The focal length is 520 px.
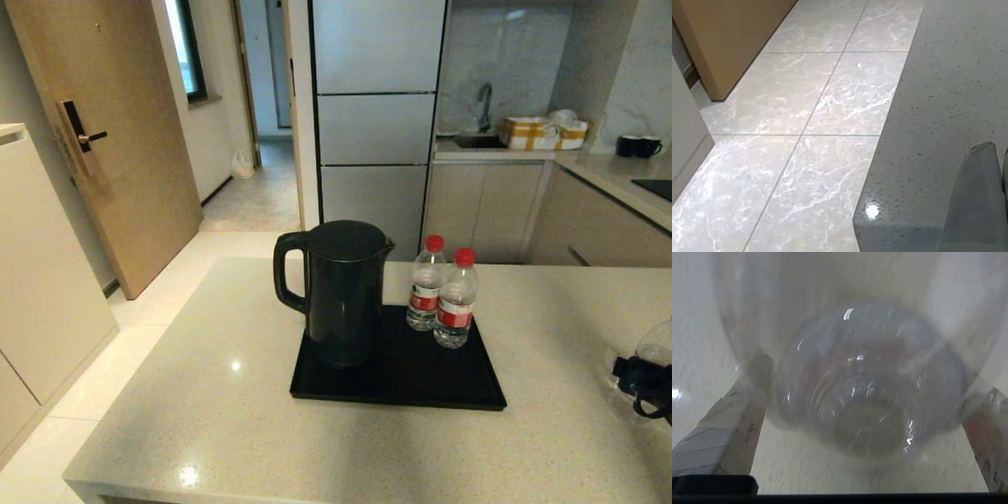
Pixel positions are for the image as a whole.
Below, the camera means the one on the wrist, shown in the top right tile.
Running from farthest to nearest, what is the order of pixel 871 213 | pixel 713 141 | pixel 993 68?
pixel 713 141 → pixel 993 68 → pixel 871 213

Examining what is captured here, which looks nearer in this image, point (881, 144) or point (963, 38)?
point (881, 144)

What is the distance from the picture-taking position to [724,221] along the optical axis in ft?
5.568

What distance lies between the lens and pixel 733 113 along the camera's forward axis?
7.401 feet

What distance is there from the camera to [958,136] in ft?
1.469

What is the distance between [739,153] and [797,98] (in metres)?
0.391

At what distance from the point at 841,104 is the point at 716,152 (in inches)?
19.87

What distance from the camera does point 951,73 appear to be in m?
0.537

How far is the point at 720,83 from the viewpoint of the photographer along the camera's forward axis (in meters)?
2.346

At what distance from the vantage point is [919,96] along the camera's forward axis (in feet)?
1.676

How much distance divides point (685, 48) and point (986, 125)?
6.606ft

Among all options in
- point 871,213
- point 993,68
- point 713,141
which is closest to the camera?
point 871,213

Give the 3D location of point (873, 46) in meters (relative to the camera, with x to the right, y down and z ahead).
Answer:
(0.167, -0.367, 2.527)

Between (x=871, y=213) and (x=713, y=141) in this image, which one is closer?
(x=871, y=213)

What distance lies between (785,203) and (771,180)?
143 mm

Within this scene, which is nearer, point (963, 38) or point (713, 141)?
point (963, 38)

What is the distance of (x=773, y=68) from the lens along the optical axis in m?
2.543

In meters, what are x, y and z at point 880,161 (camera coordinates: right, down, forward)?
(0.034, 0.031, 0.440)

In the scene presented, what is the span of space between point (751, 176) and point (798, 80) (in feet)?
2.177

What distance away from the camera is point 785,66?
2.540 metres

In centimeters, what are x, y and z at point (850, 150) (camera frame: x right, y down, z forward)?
(4.2, 8.8, 188.7)

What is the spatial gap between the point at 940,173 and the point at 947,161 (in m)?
0.017

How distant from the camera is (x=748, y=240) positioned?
160.7 centimetres
